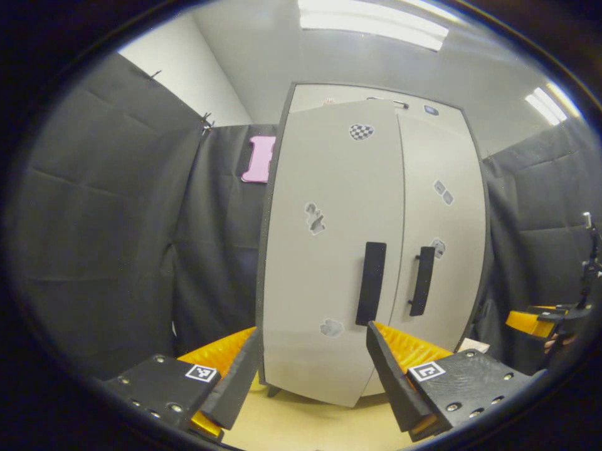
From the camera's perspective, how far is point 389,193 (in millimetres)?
380

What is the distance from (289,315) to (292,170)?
35.6 cm

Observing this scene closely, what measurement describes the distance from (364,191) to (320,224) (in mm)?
119

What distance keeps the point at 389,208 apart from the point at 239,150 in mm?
1051

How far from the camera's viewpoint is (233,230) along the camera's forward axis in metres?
1.033

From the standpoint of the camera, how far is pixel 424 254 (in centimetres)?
32.7

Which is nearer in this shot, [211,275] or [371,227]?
[371,227]

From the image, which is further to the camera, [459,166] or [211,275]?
[211,275]

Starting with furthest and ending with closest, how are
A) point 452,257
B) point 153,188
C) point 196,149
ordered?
point 196,149, point 153,188, point 452,257

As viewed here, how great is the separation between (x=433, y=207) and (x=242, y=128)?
1.252m

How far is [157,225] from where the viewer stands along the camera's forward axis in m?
0.871

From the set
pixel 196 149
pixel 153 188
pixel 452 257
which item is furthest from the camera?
pixel 196 149

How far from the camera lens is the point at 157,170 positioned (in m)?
0.830

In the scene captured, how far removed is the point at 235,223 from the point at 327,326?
0.823m

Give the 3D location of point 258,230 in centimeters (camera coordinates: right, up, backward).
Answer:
(-22.0, -3.1, -102.4)

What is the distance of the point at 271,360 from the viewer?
0.385 metres

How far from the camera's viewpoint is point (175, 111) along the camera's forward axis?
2.741 feet

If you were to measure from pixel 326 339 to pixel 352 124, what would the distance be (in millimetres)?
560

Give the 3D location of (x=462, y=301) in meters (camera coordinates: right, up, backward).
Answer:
(0.397, -0.214, -0.339)

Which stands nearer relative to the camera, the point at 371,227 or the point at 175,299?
the point at 371,227

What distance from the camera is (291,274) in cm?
39.9

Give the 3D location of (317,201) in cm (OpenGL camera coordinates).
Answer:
(3.4, 5.6, -40.4)

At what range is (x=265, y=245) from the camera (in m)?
0.421
